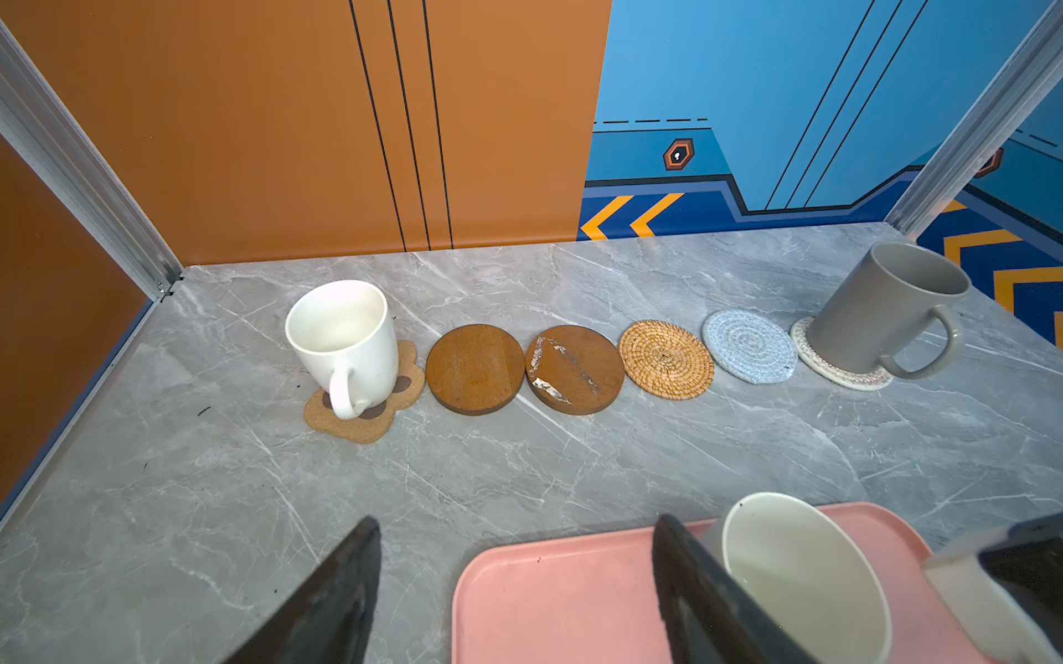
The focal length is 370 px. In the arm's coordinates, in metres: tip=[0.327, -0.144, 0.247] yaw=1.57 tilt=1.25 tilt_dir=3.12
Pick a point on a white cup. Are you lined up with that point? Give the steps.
White cup: at (338, 326)
Where the gripper would land if lowered straight down: (497, 655)
Gap right in the picture ≈ -0.158 m
Gap up in the picture ≈ 0.224 m
Picture right, in the arm's axes = (cos(yaw), sin(yaw)) = (cos(1.57), sin(1.57)) = (0.001, 1.000)
Picture up, in the arm's axes = (-sin(yaw), cos(yaw)) = (-1.000, 0.001)
Move = gap right · picture right + gap up · picture up = -0.158 · (0.001, 1.000) + 0.224 · (-1.000, 0.001) = (-0.224, -0.158) m
Goal = tip + move = (0.327, -0.144) + (-0.224, -0.158) = (0.103, -0.302) m
Distance to move = √((-0.224)² + (-0.158)²) = 0.274 m
Lined up (within 0.02 m)? 0.274 ≥ 0.02, so no
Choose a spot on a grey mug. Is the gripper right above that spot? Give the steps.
Grey mug: at (902, 286)
Where the gripper would land if lowered straight down: (497, 655)
Gap right in the picture ≈ 0.371 m
Gap up in the picture ≈ 0.233 m
Picture right, in the arm's axes = (cos(yaw), sin(yaw)) = (cos(1.57), sin(1.57)) = (0.001, 1.000)
Picture up, in the arm's axes = (-sin(yaw), cos(yaw)) = (-1.000, 0.001)
Move = gap right · picture right + gap up · picture up = 0.371 · (0.001, 1.000) + 0.233 · (-1.000, 0.001) = (-0.233, 0.371) m
Goal = tip + move = (0.327, -0.144) + (-0.233, 0.371) = (0.094, 0.227) m
Distance to move = √((-0.233)² + 0.371²) = 0.438 m
Lined up (within 0.02 m)? 0.438 ≥ 0.02, so no
